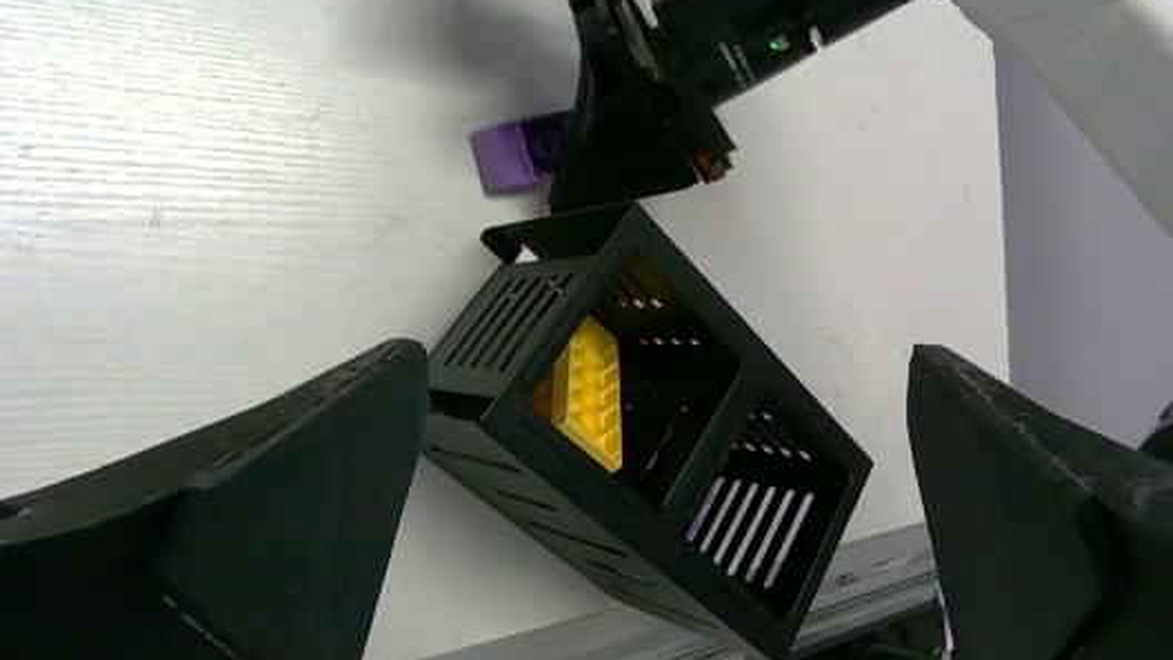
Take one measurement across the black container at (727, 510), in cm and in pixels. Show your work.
True size ≈ 20.3 cm
Edges: (480, 293), (830, 556)
Size in the image = √((830 − 480)² + (556 − 293)²) = 438 px
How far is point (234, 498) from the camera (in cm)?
8.9
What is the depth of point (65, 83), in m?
0.334
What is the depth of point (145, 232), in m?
0.349
